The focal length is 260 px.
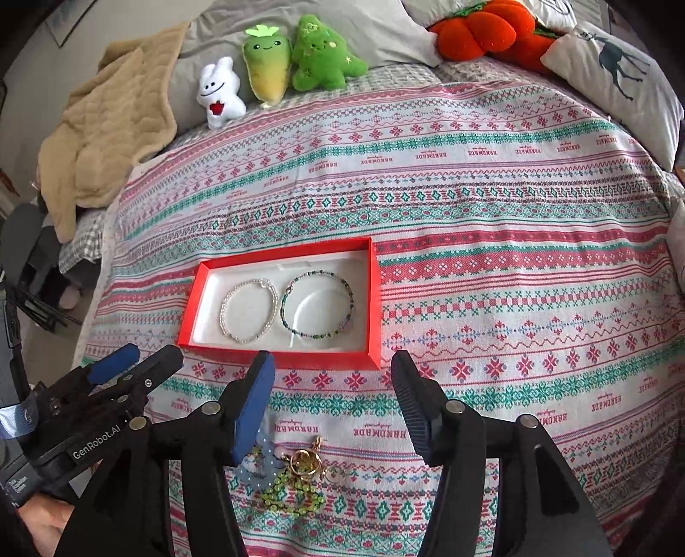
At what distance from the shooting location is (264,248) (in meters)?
0.301

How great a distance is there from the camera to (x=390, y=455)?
17.1 centimetres

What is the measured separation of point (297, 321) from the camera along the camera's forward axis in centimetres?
21.7

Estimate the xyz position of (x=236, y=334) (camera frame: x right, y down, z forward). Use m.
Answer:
(-0.090, 0.041, 0.227)

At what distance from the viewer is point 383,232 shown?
26.0cm

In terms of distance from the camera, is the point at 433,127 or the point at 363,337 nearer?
the point at 363,337

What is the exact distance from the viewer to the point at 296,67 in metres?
0.442

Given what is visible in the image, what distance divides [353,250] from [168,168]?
500 millimetres

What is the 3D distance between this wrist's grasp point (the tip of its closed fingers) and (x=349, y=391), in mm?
89

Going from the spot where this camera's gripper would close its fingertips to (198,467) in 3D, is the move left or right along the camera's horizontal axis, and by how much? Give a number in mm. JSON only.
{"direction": "left", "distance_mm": 37}

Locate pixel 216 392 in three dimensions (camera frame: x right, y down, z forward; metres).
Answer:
(-0.124, 0.108, 0.240)

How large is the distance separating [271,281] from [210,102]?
0.571 meters

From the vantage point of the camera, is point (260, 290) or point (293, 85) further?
point (293, 85)

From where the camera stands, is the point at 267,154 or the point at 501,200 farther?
the point at 267,154

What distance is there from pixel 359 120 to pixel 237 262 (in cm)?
27.4

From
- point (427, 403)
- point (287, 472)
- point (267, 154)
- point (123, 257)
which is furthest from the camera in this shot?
point (123, 257)

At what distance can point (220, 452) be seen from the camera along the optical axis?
5.8cm

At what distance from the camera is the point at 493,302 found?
0.647 ft

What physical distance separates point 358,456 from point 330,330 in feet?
0.348

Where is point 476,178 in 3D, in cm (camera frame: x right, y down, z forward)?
(17.2, -13.4, 26.6)

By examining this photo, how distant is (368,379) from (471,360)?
0.086 metres

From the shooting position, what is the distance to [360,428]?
7.34 inches

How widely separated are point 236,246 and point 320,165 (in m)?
0.155

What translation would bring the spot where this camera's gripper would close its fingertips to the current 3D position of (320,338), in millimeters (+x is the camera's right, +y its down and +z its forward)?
(-13, 2, 73)

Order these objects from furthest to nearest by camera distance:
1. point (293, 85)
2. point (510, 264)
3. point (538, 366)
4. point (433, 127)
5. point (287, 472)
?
point (293, 85) → point (433, 127) → point (510, 264) → point (287, 472) → point (538, 366)

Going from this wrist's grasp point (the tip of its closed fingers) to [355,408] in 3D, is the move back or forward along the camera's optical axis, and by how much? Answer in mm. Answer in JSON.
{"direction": "forward", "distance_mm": 60}

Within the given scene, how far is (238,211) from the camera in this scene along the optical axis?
1.096 feet
